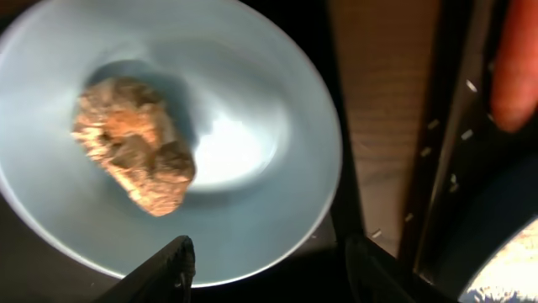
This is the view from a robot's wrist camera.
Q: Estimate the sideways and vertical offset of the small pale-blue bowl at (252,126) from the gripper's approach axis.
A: left 8 mm and up 24 mm
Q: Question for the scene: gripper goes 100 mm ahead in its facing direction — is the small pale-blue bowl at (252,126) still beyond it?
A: no
